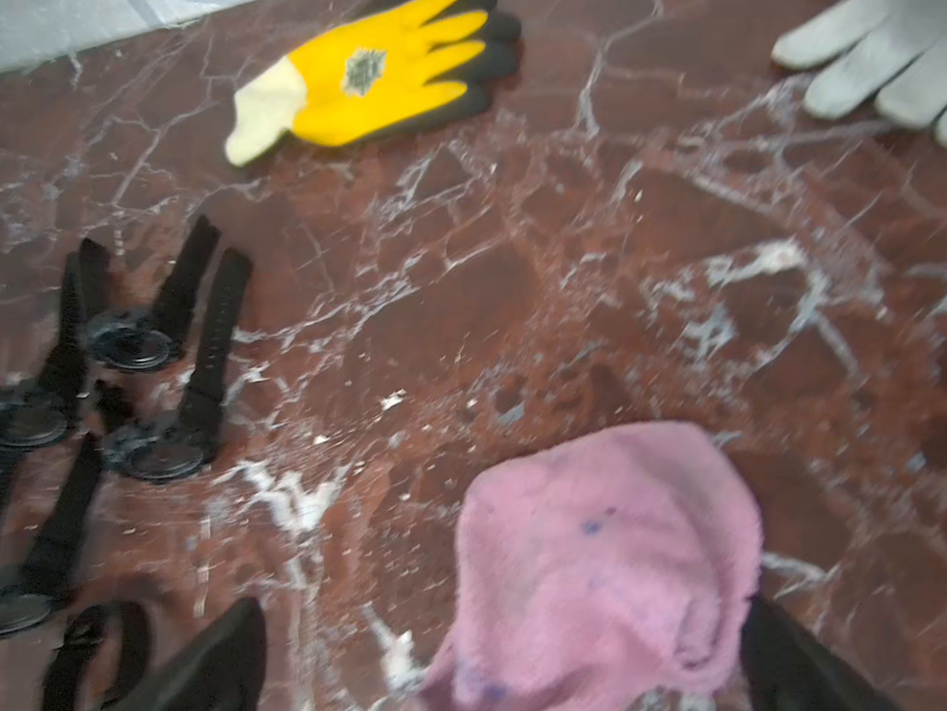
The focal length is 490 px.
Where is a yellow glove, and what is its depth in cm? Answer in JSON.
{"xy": [392, 72], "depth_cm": 36.5}
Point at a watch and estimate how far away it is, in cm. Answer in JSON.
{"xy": [132, 338], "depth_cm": 32.6}
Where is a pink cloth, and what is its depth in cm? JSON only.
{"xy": [609, 533], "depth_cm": 21.5}
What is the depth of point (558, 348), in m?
0.287
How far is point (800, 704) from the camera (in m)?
0.064
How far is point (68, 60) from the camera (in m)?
0.537
